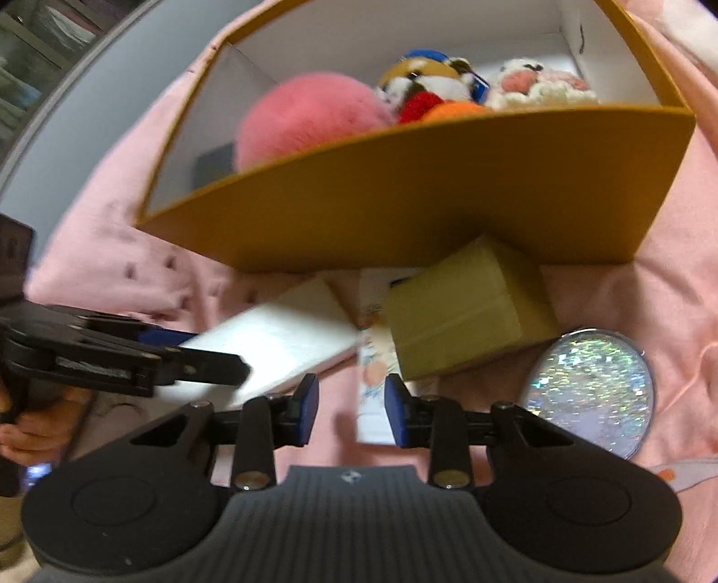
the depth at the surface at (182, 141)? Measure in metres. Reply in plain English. Roughly 0.231m from the viewpoint.
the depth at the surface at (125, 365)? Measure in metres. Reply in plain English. Roughly 0.127m from the viewpoint.
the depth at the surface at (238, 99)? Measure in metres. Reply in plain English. Roughly 0.277m from the viewpoint.
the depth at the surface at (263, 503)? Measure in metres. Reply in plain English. Roughly 0.047m from the viewpoint.
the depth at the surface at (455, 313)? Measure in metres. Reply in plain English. Roughly 0.133m from the viewpoint.
